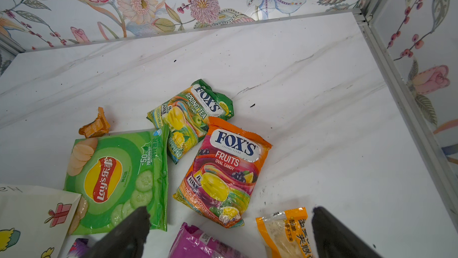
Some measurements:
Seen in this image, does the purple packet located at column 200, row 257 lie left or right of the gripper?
left
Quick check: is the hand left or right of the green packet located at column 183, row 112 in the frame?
right
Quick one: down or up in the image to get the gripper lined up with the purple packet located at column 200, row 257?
down
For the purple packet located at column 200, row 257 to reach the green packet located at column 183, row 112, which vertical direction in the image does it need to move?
up
